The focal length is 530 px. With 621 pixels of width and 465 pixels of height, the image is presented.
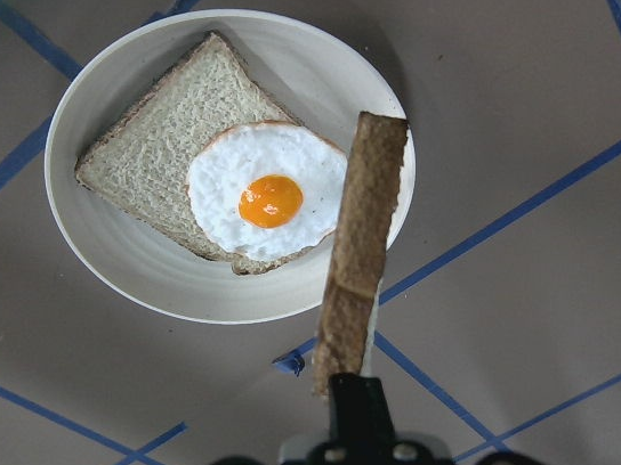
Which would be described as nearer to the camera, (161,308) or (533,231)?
(161,308)

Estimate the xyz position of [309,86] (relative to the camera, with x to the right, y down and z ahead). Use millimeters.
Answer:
(0, -78, 279)

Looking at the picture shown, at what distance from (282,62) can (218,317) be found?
6.58 inches

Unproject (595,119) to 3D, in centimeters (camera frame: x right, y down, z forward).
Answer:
(17.3, -6.9, 31.9)

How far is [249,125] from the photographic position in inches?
10.67

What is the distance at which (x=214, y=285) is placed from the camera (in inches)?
13.63

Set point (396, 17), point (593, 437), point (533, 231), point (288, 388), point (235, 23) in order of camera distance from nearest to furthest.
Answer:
point (235, 23)
point (396, 17)
point (533, 231)
point (288, 388)
point (593, 437)

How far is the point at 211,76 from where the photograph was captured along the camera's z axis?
0.838ft

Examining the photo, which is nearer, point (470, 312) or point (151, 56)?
point (151, 56)

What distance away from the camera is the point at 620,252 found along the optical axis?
1.281 feet

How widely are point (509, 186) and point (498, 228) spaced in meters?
0.034

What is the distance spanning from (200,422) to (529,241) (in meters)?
0.302

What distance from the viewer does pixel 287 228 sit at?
310mm

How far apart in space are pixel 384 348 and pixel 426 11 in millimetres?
257

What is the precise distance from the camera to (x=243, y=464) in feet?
0.351

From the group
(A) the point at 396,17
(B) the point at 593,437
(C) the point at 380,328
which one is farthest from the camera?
(B) the point at 593,437

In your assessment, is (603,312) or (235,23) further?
(603,312)

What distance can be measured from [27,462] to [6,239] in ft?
0.793

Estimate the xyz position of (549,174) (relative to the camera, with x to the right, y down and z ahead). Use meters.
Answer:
(0.154, -0.037, 0.341)

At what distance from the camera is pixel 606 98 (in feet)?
1.023

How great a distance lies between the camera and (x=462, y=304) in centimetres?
40.5

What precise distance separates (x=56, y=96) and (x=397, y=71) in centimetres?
18.1

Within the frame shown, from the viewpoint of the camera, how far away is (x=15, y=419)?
0.424 metres
